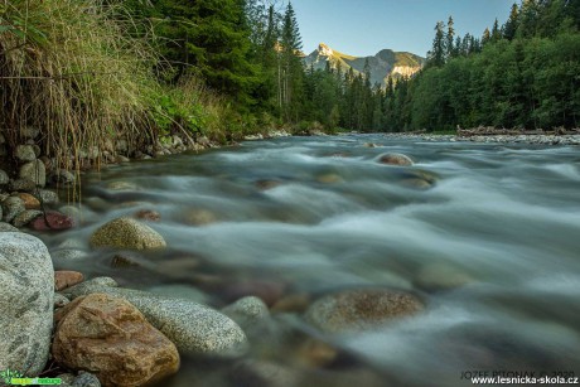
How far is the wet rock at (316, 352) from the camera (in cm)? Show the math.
Opposite edges: (295, 353), (337, 353)
Physical size ≈ 22.5 cm
Size in pixels = 337 - 295 = 42 px
Focal length ≈ 390 px
Depth = focal length * physical size / size in pixels = 390 * 22.5 / 42 = 208.9 cm
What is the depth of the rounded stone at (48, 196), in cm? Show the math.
Opposite edges: (38, 196), (58, 196)
Physical size ≈ 21.8 cm
Size in pixels = 58 - 38 = 20 px
Depth = focal length * physical size / size in pixels = 390 * 21.8 / 20 = 425.1 cm
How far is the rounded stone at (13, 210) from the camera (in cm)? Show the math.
Opposite edges: (9, 196), (9, 222)
Physical size ≈ 24.5 cm
Size in pixels = 222 - 196 = 26 px
Depth = focal length * physical size / size in pixels = 390 * 24.5 / 26 = 367.5 cm
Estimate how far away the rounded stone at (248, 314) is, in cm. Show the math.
Opposite edges: (221, 310), (269, 316)
Physical size ≈ 29.6 cm
Size in pixels = sqrt((269 - 221)^2 + (316 - 310)^2) = 48 px
Depth = focal length * physical size / size in pixels = 390 * 29.6 / 48 = 240.5 cm
